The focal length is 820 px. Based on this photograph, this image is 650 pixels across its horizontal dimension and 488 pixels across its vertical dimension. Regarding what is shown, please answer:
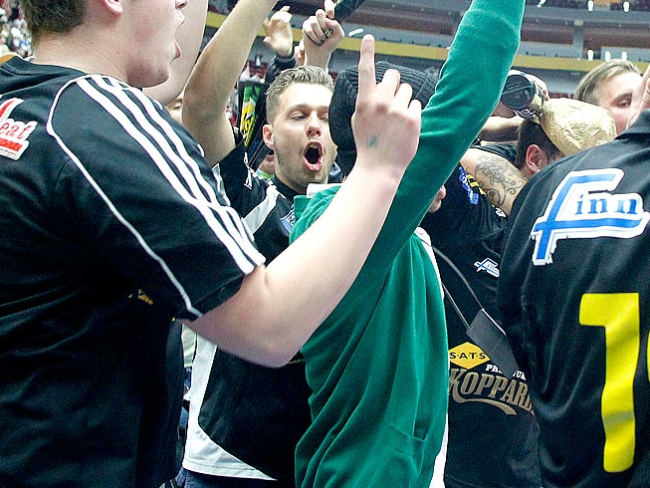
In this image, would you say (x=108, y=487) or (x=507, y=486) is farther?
(x=507, y=486)

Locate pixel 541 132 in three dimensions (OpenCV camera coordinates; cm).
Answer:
(68, -35, 247)

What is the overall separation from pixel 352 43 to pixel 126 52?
85.7 ft

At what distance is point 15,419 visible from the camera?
4.54ft

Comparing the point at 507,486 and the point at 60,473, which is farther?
the point at 507,486

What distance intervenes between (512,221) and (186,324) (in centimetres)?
65

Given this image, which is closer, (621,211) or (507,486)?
(621,211)

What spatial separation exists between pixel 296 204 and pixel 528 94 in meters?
0.76

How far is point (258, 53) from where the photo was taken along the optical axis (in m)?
28.7

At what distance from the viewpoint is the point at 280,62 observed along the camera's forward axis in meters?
3.01

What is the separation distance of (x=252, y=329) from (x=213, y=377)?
2.99 feet

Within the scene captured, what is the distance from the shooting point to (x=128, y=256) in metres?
1.25

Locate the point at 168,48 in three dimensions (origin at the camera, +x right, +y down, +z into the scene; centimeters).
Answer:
(-29, -37, 159)

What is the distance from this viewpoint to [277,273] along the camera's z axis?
1264 millimetres

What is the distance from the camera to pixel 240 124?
3.05 m

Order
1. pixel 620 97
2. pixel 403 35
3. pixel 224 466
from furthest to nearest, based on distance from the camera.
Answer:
pixel 403 35 > pixel 620 97 > pixel 224 466

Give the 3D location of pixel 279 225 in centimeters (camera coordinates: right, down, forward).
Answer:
(-10, -5, 199)

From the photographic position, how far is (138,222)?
123cm

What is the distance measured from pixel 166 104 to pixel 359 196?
117cm

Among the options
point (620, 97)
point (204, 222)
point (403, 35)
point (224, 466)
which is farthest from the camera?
point (403, 35)

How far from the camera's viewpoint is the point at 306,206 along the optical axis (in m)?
1.92

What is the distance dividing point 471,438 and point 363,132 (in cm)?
139

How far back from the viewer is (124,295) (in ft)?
4.49
